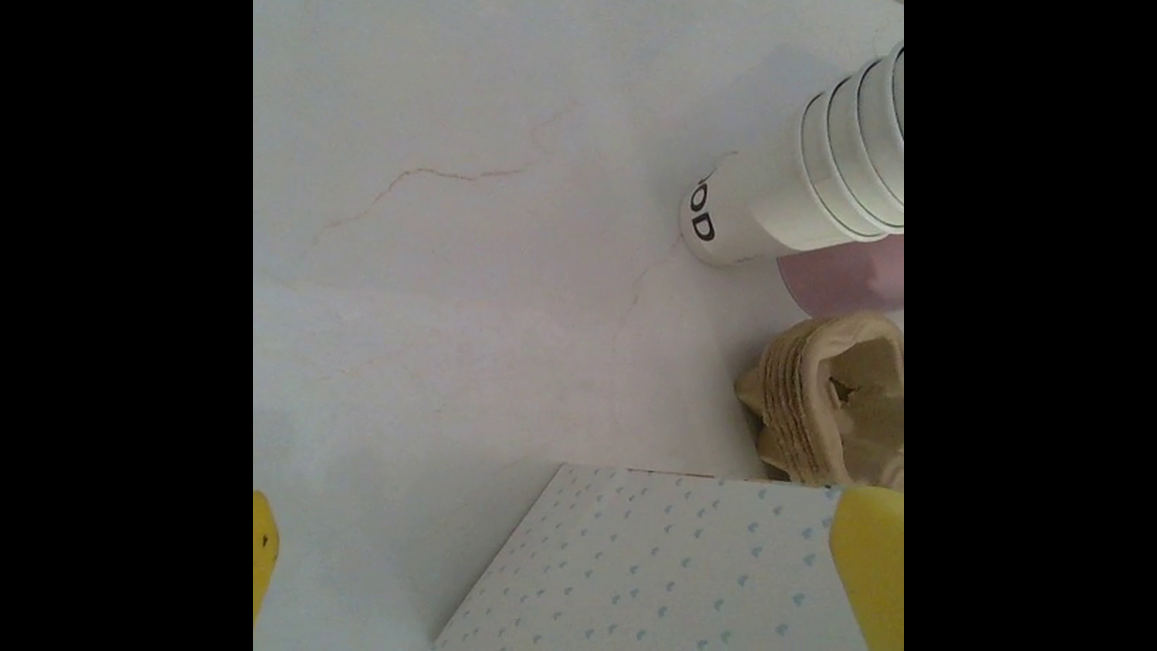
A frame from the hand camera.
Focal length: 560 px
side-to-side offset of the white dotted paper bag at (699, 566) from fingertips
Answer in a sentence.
To be in line with the white dotted paper bag at (699, 566), the fingertips should slide 4.7 cm to the right.
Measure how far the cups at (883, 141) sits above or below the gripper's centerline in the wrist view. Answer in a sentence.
The vertical component of the cups at (883, 141)'s offset from the gripper axis, in the wrist image, is 3.3 cm up.
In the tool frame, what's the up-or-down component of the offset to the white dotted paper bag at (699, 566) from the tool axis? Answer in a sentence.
In the tool frame, the white dotted paper bag at (699, 566)'s up/down displacement from the approach line is 7.5 cm down.
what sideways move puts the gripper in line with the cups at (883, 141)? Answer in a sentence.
The left-right offset of the cups at (883, 141) with respect to the end effector is 14.9 cm to the right.
